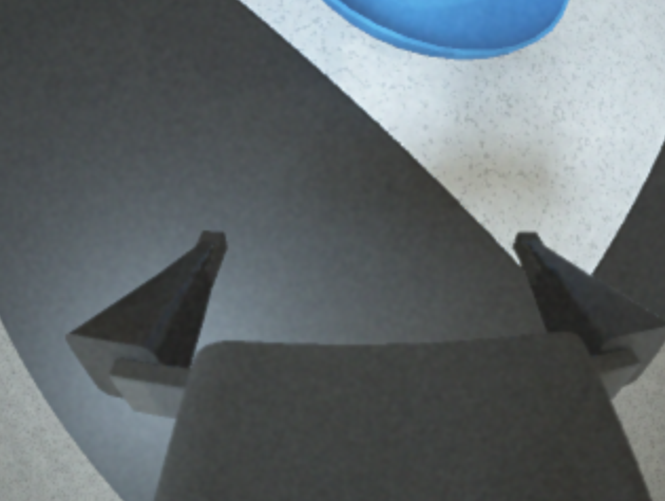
[request] Could you estimate how far point (414, 140) is from the camera, in cm?
[reply] roughly 23.7 centimeters
[request] Work out how far point (425, 178) is from the camera's viewpoint. Give it in cm.
[reply] roughly 24.0 centimeters
[request] Checking: how far is point (13, 176) from my camera right now, in cm?
[reply] roughly 22.0 centimeters
[request] Range to point (207, 98), in cm?
[reply] roughly 22.9 centimeters
